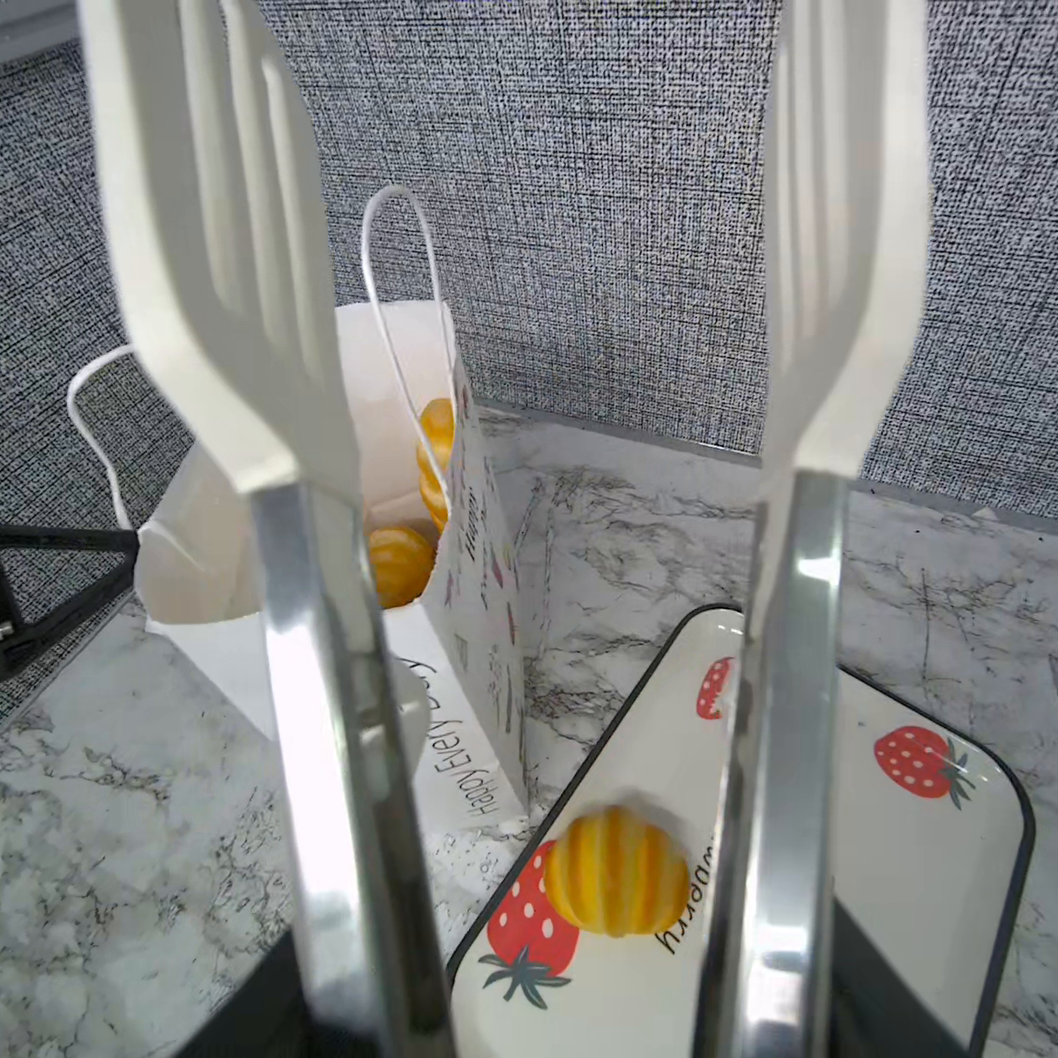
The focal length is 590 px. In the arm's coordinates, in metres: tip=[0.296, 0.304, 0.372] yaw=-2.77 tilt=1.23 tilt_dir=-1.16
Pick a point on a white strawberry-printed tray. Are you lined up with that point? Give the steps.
White strawberry-printed tray: pixel (553, 989)
Going straight down, the gripper lands at: (631, 1043)
Error right in the picture ≈ -0.048 m
Error up in the picture ≈ 0.024 m
Picture right, in the arm's axes = (cos(yaw), sin(yaw)) = (cos(-2.77), sin(-2.77)) = (-0.932, -0.363)
Picture up, in the arm's axes = (-sin(yaw), cos(yaw)) = (0.363, -0.932)
Move = error right × picture right + error up × picture up = -0.048 × (-0.932, -0.363) + 0.024 × (0.363, -0.932) = (0.053, -0.005) m
New position = tip + move = (0.296, 0.304) + (0.053, -0.005) = (0.349, 0.299) m
Distance to move = √(0.053² + (-0.005)²) = 0.053 m
Lined up (within 0.02 m)? 0.053 ≥ 0.02, so no
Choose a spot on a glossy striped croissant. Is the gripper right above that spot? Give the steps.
Glossy striped croissant: pixel (617, 879)
Going straight down, the gripper lands at: (631, 1043)
Error right in the picture ≈ -0.003 m
Error up in the picture ≈ 0.069 m
Picture right, in the arm's axes = (cos(yaw), sin(yaw)) = (cos(-2.77), sin(-2.77)) = (-0.932, -0.363)
Picture up, in the arm's axes = (-sin(yaw), cos(yaw)) = (0.363, -0.932)
Move = error right × picture right + error up × picture up = -0.003 × (-0.932, -0.363) + 0.069 × (0.363, -0.932) = (0.028, -0.063) m
New position = tip + move = (0.296, 0.304) + (0.028, -0.063) = (0.324, 0.241) m
Distance to move = √(0.028² + (-0.063)²) = 0.069 m
Lined up (within 0.02 m)? 0.069 ≥ 0.02, so no
